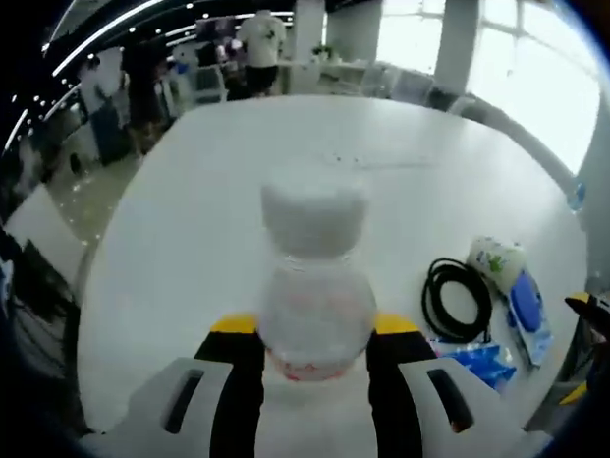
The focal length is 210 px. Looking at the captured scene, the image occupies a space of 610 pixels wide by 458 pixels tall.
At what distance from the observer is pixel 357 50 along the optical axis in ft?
11.101

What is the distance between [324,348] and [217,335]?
4.8cm

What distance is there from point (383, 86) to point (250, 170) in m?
2.461

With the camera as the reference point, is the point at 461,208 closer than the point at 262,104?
Yes

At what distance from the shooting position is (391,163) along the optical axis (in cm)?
39.1

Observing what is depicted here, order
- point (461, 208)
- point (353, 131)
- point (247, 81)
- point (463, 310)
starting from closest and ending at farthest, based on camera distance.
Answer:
point (463, 310), point (461, 208), point (353, 131), point (247, 81)

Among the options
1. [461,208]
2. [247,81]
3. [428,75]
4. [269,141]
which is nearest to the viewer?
[461,208]

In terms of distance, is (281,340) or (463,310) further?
(463,310)

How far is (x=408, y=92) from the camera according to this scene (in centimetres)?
177.6

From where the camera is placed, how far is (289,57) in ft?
12.229

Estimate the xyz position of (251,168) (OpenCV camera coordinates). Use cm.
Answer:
(-9.7, -10.9, 36.1)

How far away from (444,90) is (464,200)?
2440mm

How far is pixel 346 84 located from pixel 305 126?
2.663 meters

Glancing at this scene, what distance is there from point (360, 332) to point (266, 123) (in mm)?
567

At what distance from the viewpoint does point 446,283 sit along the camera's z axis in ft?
0.706

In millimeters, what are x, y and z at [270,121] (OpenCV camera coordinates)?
(-99, -300, 526)

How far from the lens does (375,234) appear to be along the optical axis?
0.876 ft

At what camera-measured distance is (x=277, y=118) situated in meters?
0.544

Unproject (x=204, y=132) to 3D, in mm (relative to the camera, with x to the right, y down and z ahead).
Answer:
(-284, -269, 493)

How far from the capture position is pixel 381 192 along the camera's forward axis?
0.326m

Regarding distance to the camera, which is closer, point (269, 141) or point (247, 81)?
point (269, 141)

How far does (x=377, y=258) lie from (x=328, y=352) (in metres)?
0.186

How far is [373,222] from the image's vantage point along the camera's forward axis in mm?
280
